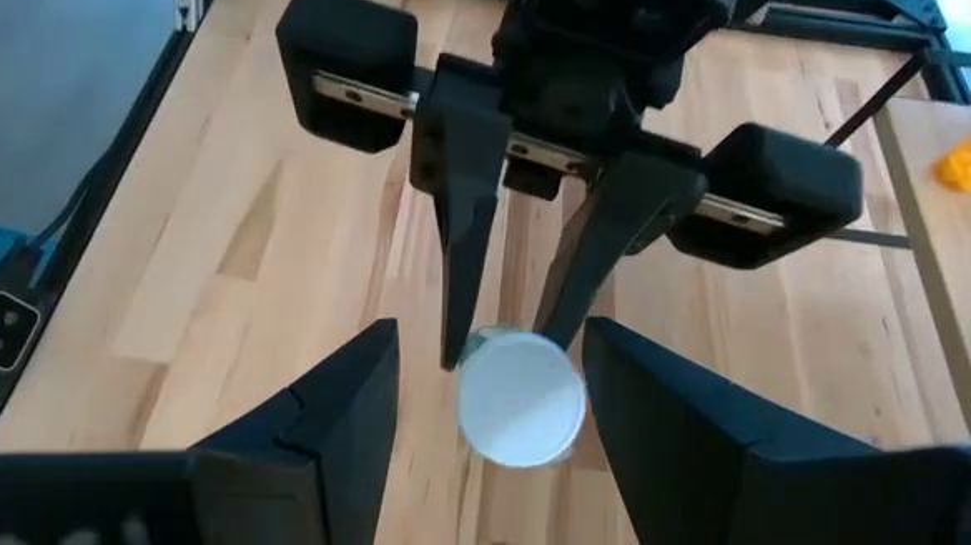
Please give the horizontal and the vertical move that line up the jaws with the white cap.
right by 0.4cm, then down by 1.0cm
